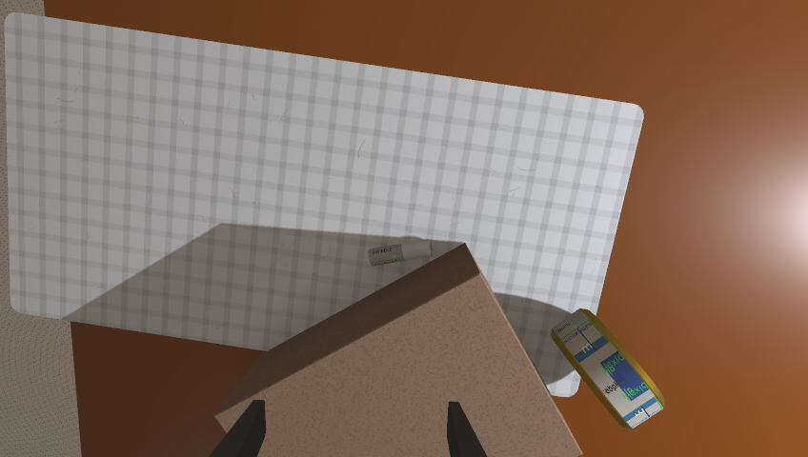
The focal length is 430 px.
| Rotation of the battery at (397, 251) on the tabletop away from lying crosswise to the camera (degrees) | 10° |
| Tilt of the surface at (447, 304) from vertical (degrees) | 90° |
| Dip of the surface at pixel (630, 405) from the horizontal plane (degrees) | 6° |
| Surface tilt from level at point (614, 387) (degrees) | 17° |
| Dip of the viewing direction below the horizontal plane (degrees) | 80° |
